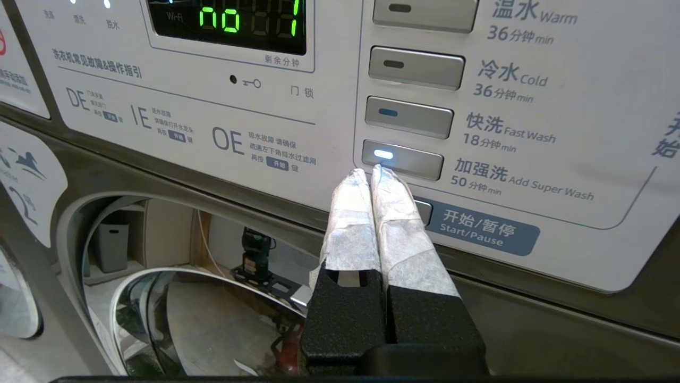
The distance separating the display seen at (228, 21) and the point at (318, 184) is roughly 78 millimeters.
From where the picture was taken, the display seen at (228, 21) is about 139 millimeters away.
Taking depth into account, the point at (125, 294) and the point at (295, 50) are 392 millimeters apart.
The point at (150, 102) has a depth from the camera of 176 millimeters.
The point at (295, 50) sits 133 millimeters from the camera.
